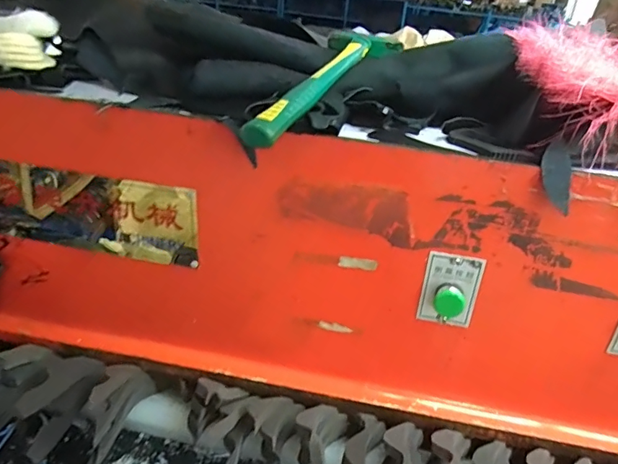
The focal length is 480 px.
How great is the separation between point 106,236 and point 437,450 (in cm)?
47.8

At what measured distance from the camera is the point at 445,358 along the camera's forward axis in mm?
572

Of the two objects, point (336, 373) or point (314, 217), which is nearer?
point (314, 217)

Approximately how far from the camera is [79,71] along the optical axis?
0.600 metres

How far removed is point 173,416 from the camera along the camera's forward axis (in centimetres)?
67.9

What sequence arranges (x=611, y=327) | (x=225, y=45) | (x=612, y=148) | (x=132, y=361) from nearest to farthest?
1. (x=612, y=148)
2. (x=611, y=327)
3. (x=225, y=45)
4. (x=132, y=361)

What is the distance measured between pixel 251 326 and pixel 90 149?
30.0 cm

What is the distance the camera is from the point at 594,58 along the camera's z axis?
0.393 m

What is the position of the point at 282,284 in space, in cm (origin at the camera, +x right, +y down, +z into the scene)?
(-3.1, 6.3, 58.2)

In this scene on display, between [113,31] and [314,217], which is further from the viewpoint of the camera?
[113,31]

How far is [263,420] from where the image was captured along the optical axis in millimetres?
587

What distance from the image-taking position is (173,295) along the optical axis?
0.635 metres

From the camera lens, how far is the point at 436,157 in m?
0.466

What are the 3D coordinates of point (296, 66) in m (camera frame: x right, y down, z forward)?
(-0.014, -0.202, 0.586)

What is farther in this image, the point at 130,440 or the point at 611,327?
the point at 130,440

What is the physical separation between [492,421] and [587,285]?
0.688 ft

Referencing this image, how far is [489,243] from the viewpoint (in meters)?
0.491

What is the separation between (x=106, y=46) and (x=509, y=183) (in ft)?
1.807

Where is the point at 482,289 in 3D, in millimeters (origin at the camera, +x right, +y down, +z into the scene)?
(192, 63, 518)

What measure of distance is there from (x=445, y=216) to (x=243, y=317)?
0.293m

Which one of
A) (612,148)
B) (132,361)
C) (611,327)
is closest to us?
(612,148)

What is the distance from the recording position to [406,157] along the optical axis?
47.1 centimetres

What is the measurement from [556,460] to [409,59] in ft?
1.676
